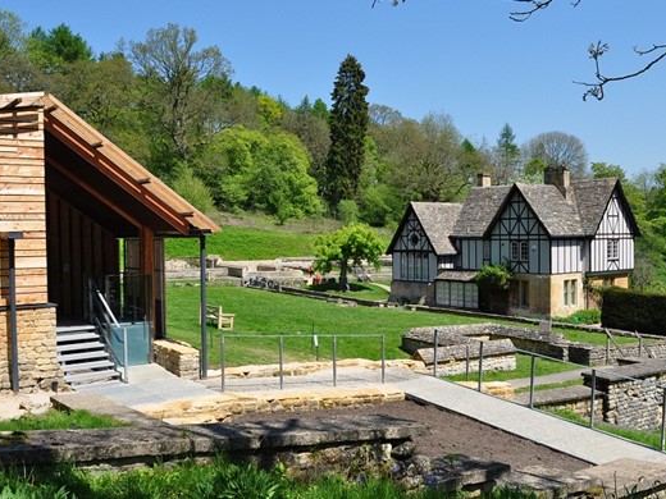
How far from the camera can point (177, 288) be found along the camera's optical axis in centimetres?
3527

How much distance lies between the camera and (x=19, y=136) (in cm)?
1339

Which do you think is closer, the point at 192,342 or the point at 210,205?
the point at 192,342

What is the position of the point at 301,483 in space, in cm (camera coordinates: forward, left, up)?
(628, 27, -203)

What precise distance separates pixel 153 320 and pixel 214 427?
32.8ft

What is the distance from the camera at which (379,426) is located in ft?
24.2

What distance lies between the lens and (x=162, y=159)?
61.2 metres

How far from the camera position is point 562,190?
39828mm

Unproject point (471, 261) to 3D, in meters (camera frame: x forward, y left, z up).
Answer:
(41.51, -8.01, -0.70)

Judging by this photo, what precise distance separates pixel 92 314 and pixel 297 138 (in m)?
63.4

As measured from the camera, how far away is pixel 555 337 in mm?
23268

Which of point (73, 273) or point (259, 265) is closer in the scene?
point (73, 273)

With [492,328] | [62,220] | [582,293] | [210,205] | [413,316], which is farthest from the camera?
[210,205]

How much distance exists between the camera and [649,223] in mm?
62361

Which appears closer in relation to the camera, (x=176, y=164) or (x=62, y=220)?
(x=62, y=220)

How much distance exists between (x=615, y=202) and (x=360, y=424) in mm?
35983

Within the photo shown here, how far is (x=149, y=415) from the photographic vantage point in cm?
1069

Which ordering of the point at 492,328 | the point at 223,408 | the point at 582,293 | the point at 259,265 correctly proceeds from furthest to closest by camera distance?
1. the point at 259,265
2. the point at 582,293
3. the point at 492,328
4. the point at 223,408

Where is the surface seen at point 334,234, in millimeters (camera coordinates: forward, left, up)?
(45125, -121, 921)

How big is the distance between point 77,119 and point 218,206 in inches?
2008

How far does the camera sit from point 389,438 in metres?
7.40

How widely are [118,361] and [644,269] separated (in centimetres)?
3825

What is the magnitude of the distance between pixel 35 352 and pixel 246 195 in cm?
5216
